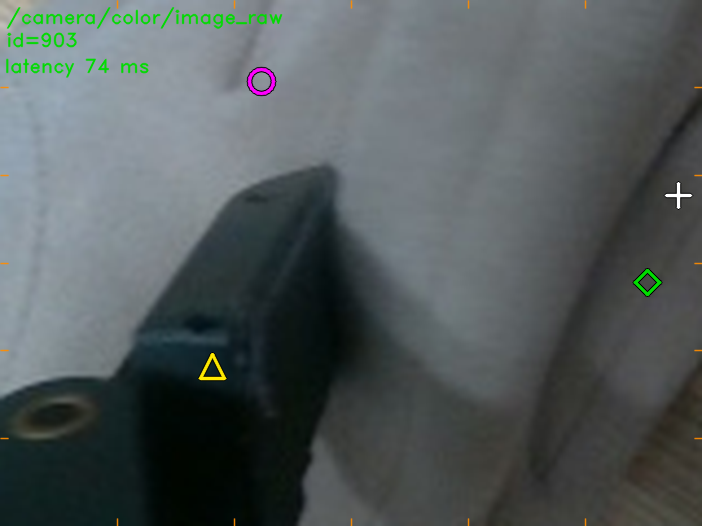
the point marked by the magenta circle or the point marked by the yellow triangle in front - the point marked by the yellow triangle
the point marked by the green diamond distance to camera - 94 millimetres
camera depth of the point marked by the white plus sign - 95 millimetres
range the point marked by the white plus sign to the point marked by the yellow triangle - 52 millimetres
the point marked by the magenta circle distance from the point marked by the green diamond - 50 millimetres
